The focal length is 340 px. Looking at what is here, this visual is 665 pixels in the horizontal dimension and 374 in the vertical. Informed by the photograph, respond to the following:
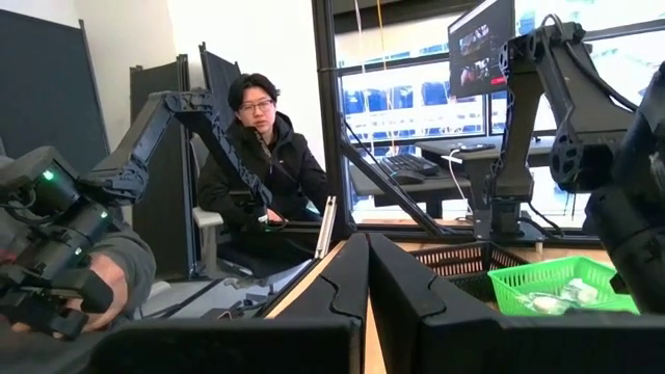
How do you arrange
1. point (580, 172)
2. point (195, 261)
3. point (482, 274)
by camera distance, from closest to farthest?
point (580, 172) < point (482, 274) < point (195, 261)

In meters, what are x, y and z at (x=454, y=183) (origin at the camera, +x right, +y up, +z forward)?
(0.353, 0.013, 1.032)

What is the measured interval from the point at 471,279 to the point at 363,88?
10.858ft

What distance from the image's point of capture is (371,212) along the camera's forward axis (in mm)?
899

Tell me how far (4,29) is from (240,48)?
1.684m

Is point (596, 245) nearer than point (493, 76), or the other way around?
point (596, 245)

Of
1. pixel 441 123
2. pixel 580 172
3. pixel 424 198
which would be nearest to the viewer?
pixel 580 172

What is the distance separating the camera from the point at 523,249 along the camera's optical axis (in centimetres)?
64.0

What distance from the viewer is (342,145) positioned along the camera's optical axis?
75.6cm

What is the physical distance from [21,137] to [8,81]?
0.278 metres

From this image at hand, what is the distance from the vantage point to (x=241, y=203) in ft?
2.877

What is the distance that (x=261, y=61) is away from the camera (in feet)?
10.533

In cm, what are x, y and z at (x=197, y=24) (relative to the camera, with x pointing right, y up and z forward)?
(-120.3, 139.1, 285.6)

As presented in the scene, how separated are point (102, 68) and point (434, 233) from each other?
3081 millimetres

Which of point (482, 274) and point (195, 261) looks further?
point (195, 261)

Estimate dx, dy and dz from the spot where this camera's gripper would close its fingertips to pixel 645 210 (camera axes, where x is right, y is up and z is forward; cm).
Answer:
(18.7, 0.4, 10.7)

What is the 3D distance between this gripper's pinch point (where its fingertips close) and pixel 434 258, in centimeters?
48.6

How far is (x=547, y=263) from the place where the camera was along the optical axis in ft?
1.518

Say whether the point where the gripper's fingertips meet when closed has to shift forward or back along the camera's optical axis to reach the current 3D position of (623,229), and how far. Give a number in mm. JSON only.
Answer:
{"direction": "forward", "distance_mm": 122}

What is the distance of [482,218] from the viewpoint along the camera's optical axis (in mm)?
777

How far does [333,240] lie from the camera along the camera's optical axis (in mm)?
788

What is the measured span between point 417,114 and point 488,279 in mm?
3142

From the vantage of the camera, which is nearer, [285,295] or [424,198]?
[285,295]

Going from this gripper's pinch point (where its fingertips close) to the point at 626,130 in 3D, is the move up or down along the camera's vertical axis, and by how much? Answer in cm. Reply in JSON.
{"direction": "up", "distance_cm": 6.8}

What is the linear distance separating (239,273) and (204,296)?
1.001 m

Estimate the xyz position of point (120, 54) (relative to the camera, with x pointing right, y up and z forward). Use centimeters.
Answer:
(-177.4, 107.8, 270.6)

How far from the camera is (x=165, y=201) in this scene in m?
2.624
